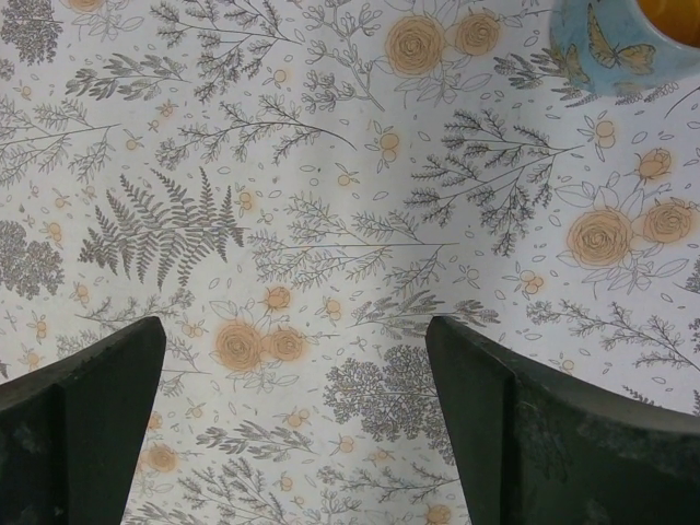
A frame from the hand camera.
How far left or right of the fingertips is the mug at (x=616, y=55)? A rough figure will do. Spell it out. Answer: right by sixteen centimetres
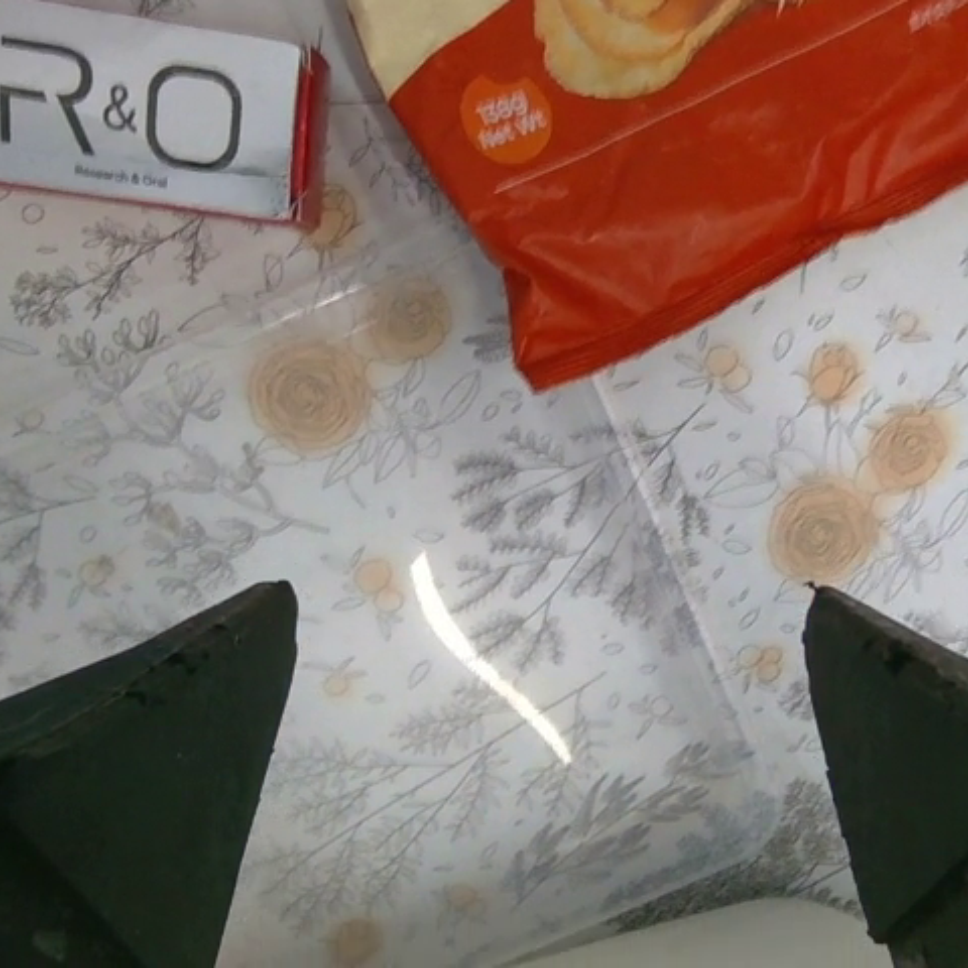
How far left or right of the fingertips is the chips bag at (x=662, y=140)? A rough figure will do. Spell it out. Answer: right by three centimetres
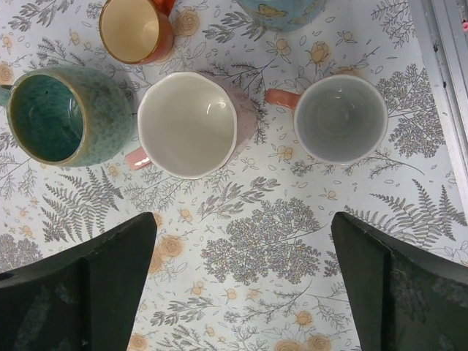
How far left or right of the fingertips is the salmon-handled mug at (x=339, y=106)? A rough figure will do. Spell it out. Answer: right by nine centimetres
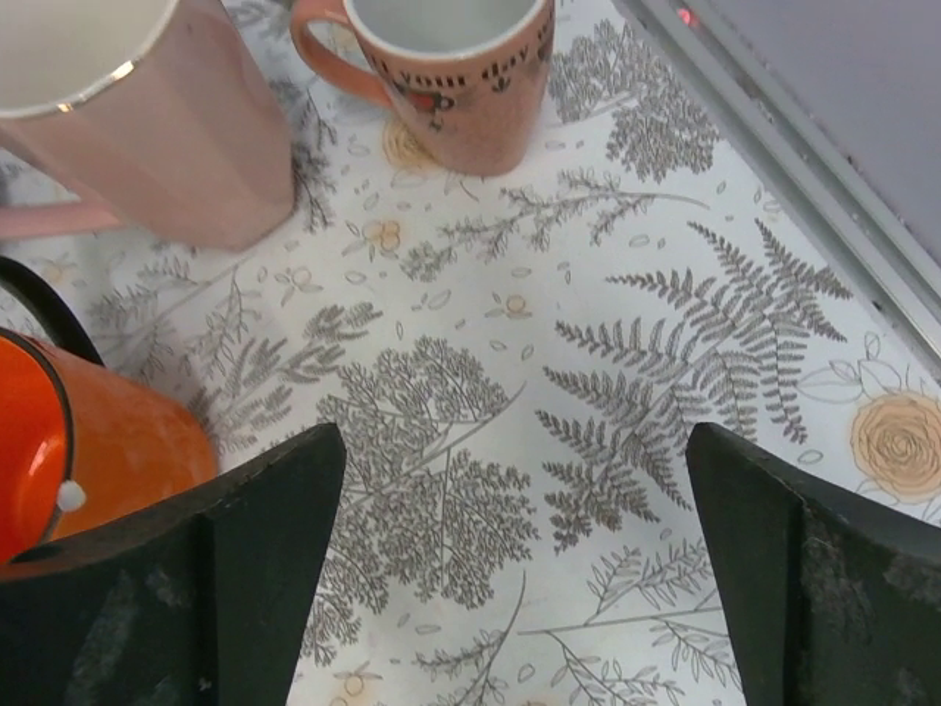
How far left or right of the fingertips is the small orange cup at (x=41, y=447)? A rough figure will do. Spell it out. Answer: left by nineteen centimetres
